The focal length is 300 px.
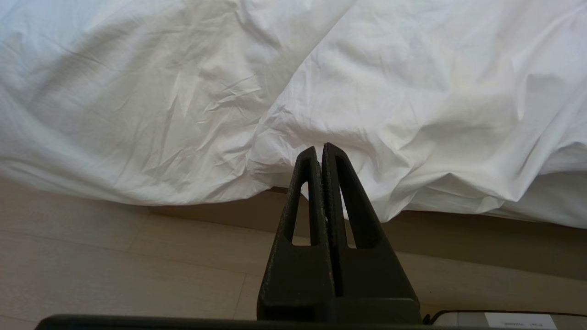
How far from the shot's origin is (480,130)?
11.01 inches

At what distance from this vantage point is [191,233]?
0.83m

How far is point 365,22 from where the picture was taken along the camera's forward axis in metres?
0.30

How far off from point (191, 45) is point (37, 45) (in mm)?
222

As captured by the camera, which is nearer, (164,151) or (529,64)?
(529,64)

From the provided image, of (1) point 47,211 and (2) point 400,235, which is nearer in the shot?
(2) point 400,235

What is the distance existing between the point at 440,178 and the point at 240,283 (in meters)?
0.60

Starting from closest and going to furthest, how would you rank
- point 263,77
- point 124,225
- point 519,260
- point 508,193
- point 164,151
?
point 508,193 → point 263,77 → point 164,151 → point 519,260 → point 124,225

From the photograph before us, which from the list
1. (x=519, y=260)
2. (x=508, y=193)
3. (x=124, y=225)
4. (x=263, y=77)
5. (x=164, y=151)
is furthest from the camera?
(x=124, y=225)

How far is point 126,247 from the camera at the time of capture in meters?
0.82

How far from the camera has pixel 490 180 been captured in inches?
11.99

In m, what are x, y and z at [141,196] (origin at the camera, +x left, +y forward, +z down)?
(0.252, 0.489, 0.047)

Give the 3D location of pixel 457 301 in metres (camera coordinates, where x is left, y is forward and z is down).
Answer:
(-0.399, 0.729, 0.327)

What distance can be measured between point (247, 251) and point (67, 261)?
0.49 m

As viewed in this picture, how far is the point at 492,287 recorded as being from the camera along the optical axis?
0.74m

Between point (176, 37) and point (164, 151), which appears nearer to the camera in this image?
point (176, 37)

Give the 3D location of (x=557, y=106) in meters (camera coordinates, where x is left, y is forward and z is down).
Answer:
(-0.261, 0.297, -0.061)

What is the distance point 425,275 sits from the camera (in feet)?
2.50

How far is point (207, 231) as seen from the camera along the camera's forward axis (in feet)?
2.75

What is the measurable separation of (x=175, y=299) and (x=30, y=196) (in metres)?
0.63

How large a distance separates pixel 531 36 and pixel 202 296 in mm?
782

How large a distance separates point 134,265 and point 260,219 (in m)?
0.35

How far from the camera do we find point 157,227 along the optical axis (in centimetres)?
85.4
